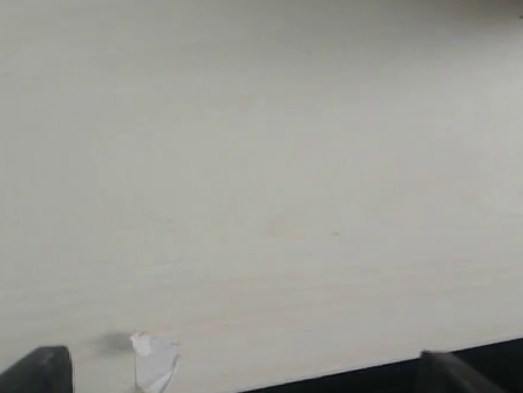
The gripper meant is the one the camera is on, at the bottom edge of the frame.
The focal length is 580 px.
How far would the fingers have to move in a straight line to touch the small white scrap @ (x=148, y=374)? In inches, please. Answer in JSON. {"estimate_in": 5.9}
